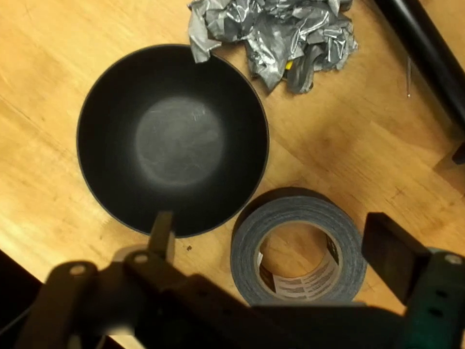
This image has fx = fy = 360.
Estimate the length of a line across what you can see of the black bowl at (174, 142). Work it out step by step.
Real size ≈ 16.9 cm
Edges: (82, 108), (262, 175)
Size in the image = √((262 − 82)² + (175 − 108)²) = 192 px
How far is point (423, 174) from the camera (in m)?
0.36
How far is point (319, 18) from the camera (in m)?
0.31
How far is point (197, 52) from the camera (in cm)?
30.8
